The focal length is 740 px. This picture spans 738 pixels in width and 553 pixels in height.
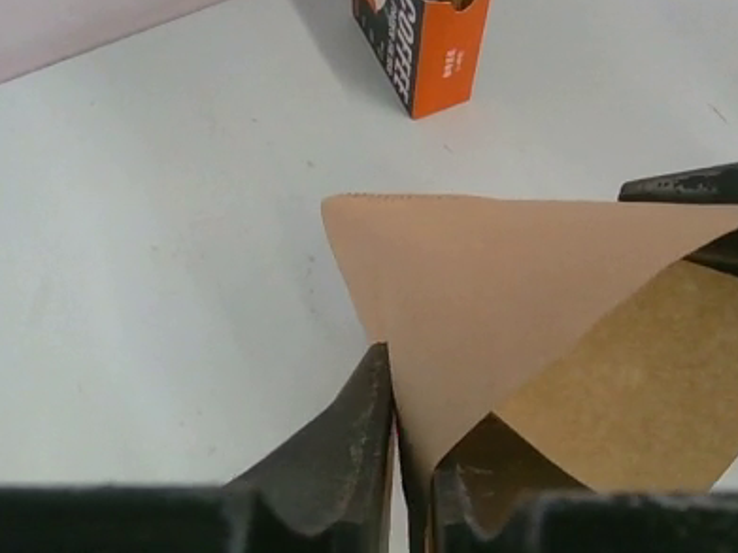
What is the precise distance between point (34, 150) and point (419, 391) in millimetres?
587

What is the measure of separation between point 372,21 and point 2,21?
29.9 cm

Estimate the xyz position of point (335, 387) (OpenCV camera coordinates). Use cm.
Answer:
(-2.3, 7.9, 52.4)

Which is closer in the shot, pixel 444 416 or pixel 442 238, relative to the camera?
pixel 444 416

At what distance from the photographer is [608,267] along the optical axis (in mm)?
106

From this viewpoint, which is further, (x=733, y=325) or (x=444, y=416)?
(x=733, y=325)

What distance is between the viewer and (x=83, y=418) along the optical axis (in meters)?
0.518

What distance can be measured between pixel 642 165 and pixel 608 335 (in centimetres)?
48.2

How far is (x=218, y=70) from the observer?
649 millimetres

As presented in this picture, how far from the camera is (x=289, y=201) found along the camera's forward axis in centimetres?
59.0

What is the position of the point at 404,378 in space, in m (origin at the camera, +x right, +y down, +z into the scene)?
(0.006, 0.016, 0.119)

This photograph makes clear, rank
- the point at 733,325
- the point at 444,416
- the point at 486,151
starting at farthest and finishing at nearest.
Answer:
the point at 486,151 → the point at 733,325 → the point at 444,416

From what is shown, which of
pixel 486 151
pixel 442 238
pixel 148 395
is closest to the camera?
pixel 442 238

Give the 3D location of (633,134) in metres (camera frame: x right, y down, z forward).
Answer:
(0.226, -0.121, 0.616)

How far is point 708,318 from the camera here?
0.162 metres

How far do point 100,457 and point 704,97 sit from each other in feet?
1.864

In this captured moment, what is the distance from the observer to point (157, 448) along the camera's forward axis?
50.9cm

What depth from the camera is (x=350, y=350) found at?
536mm

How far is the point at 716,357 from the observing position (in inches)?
6.53

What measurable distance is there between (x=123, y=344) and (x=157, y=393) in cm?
4.6

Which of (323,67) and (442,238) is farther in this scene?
(323,67)

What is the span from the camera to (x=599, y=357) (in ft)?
0.548

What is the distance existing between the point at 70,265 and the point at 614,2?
20.99 inches
